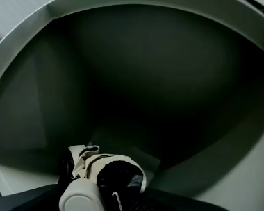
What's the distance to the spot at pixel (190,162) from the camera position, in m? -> 0.171 metres
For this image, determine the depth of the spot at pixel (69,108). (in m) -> 0.202 metres
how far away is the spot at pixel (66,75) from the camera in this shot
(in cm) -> 17.9 centimetres
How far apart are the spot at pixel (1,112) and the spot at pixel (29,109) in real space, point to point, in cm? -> 4.4 centimetres
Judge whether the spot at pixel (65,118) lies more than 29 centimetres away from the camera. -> no
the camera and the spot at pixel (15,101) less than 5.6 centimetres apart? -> no
